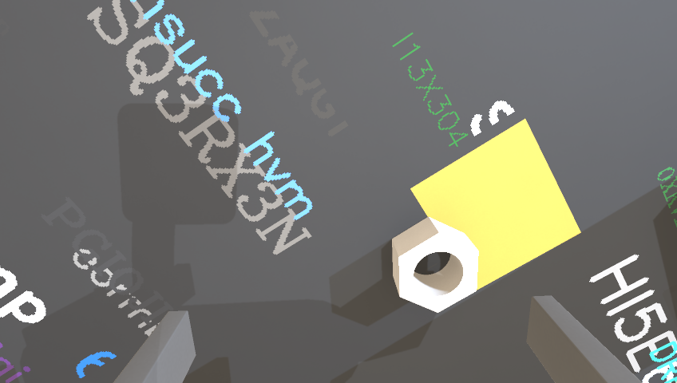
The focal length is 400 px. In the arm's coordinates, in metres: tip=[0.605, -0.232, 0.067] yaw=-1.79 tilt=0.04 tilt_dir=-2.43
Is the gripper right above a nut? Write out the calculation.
Nut: at (442, 280)
Going straight down, the gripper lands at: (347, 231)
Offset right in the image ~ 0.040 m
Offset up in the image ~ -0.023 m
Image right, in the arm's axes = (cos(yaw), sin(yaw)) = (cos(-1.79), sin(-1.79)) = (-0.217, -0.976)
Image up, in the arm's axes = (-sin(yaw), cos(yaw)) = (0.976, -0.217)
Move = offset right * image right + offset up * image up = 0.040 * (-0.217, -0.976) + (-0.023) * (0.976, -0.217) = (-0.031, -0.034) m
Target = tip + move = (0.605, -0.232) + (-0.031, -0.034) = (0.574, -0.266) m
Length of the move = sqrt((-0.031)**2 + (-0.034)**2) = 0.046 m
Lined up (within 0.02 m)? 0.046 >= 0.02, so no
